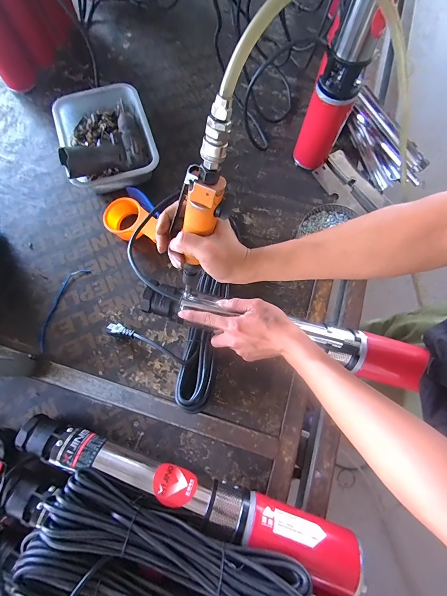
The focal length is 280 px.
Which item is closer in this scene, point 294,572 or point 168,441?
point 294,572

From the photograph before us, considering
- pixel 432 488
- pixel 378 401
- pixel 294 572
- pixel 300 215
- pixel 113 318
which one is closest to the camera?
pixel 432 488

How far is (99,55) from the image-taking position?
2.544ft

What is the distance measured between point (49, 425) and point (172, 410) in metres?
0.20

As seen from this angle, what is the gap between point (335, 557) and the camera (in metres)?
0.39

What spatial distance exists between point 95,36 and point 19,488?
109.0cm

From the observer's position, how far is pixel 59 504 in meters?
0.37

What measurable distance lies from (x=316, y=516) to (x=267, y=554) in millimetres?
109

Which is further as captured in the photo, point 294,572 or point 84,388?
point 84,388

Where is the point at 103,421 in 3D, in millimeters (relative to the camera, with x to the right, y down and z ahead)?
(-208, 215, 489)

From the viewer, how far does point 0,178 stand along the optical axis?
2.115 feet

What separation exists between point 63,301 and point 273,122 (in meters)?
0.64

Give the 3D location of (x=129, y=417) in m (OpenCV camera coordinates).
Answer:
(-0.164, 0.209, 0.494)

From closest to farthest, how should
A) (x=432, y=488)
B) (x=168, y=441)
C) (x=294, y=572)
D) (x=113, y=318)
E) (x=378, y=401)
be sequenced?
(x=432, y=488)
(x=378, y=401)
(x=294, y=572)
(x=168, y=441)
(x=113, y=318)

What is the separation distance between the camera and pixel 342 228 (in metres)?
0.34

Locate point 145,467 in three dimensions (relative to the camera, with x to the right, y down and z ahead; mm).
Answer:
(-120, 260, 433)

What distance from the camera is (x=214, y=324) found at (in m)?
0.43

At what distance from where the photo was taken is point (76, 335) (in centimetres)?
53.8

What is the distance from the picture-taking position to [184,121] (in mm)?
689

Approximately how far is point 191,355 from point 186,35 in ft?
2.98

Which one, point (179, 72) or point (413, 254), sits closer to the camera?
point (413, 254)

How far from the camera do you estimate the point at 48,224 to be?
0.61m

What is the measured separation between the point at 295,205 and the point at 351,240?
0.33m
